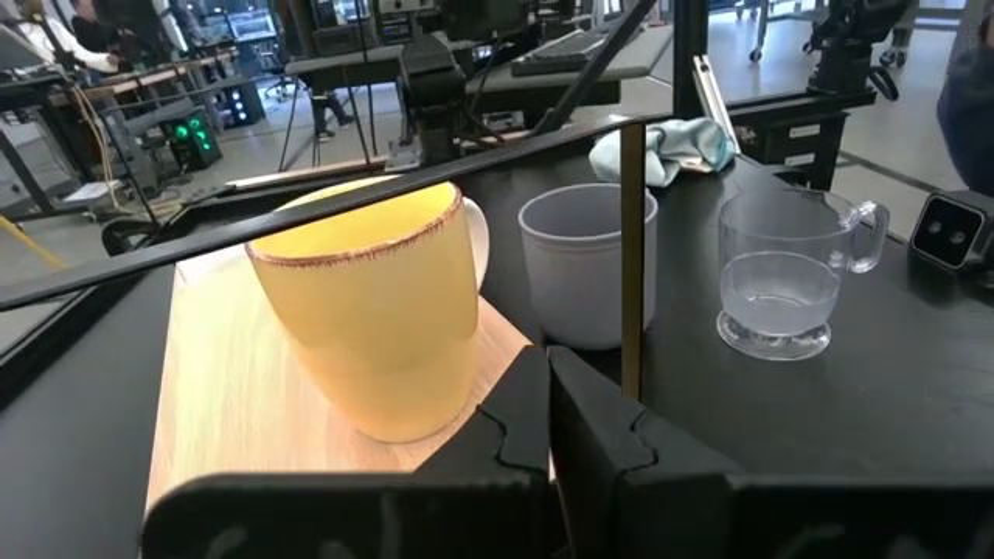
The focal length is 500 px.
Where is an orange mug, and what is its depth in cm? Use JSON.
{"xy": [370, 274], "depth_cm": 17.4}
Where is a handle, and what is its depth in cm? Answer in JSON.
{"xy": [867, 208], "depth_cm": 28.5}
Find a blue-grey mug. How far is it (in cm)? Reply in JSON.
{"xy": [570, 218], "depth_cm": 35.5}
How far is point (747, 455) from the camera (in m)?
0.255
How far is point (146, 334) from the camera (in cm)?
44.7
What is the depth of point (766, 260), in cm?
28.1
